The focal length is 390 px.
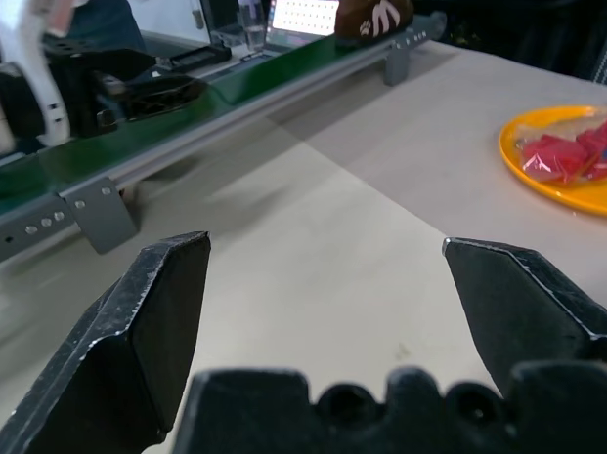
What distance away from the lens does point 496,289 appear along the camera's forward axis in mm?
80

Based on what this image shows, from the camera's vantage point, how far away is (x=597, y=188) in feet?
1.129

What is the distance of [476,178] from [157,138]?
1.057 feet

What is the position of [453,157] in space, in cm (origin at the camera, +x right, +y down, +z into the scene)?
(16.3, -7.6, 42.0)

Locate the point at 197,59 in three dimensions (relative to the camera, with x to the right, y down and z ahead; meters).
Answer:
(-0.245, -0.391, 0.887)

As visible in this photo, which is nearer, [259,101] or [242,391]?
[242,391]

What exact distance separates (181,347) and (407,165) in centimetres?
38.0

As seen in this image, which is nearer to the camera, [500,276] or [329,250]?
[500,276]

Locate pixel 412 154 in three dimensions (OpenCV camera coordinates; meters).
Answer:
(0.123, -0.081, 0.434)

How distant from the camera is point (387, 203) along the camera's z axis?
0.373 m

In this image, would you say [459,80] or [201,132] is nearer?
[201,132]

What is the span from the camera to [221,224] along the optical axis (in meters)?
0.374

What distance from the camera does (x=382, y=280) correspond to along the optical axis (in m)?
0.300

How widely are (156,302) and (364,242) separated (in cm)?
28.1

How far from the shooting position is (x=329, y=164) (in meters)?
0.436

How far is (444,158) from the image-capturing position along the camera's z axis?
421mm

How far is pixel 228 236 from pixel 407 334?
0.183 m

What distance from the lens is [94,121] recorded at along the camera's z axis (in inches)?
11.44

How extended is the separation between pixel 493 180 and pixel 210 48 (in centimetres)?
78.5

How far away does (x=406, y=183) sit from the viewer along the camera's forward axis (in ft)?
1.298

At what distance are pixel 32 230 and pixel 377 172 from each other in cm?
32.4

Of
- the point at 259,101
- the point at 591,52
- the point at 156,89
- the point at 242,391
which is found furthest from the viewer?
the point at 591,52

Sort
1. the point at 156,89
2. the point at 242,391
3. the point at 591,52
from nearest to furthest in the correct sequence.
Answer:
the point at 242,391 < the point at 156,89 < the point at 591,52
